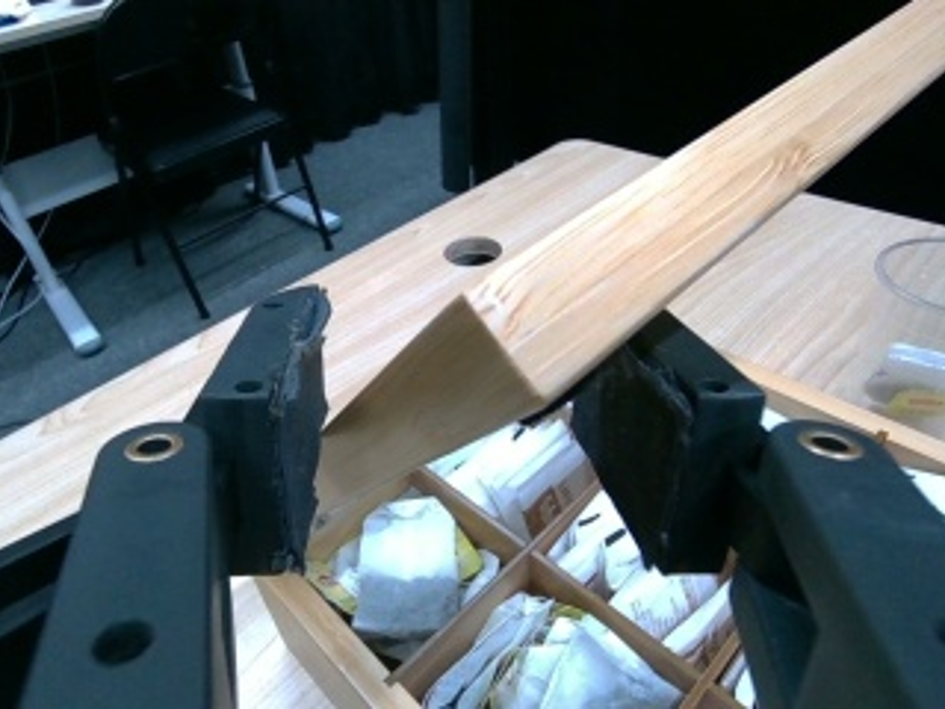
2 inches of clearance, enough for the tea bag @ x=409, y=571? Yes.
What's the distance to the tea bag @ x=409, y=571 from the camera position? 24.8 centimeters.
